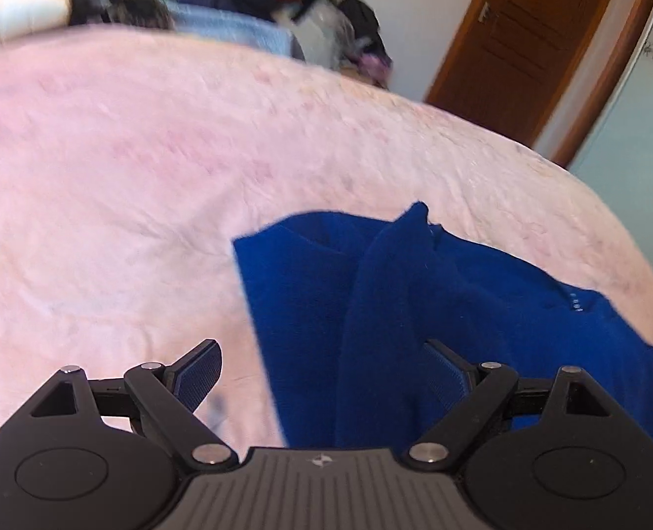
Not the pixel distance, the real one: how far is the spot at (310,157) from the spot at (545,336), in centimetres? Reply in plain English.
The direct distance between the spot at (310,157) and the spot at (545,336) works out to 26.9 centimeters.

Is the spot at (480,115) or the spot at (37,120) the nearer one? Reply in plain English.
Of the spot at (37,120) and the spot at (480,115), the one nearer the lens is the spot at (37,120).

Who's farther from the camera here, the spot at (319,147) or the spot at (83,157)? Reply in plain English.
Comparing the spot at (83,157) and the spot at (319,147), the more distant object is the spot at (319,147).

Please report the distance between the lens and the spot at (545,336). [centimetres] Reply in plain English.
In camera coordinates, the spot at (545,336) has a depth of 26.1 centimeters.

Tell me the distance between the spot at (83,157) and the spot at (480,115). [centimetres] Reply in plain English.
From the spot at (83,157) to the spot at (480,115) it is 252.4 centimeters.

